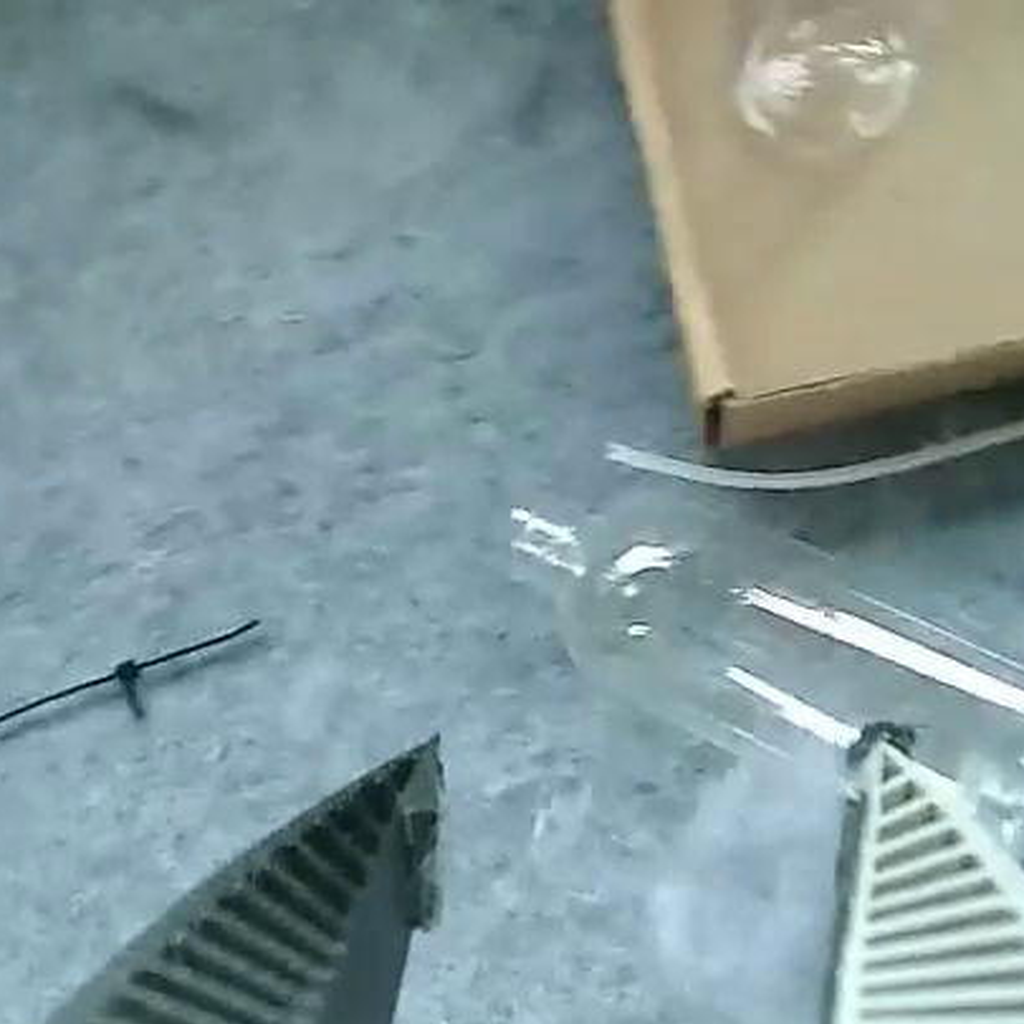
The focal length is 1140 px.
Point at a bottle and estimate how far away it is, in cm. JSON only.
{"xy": [714, 620], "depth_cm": 24.0}
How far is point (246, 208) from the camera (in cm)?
27.1
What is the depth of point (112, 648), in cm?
27.1
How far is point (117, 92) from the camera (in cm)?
28.2
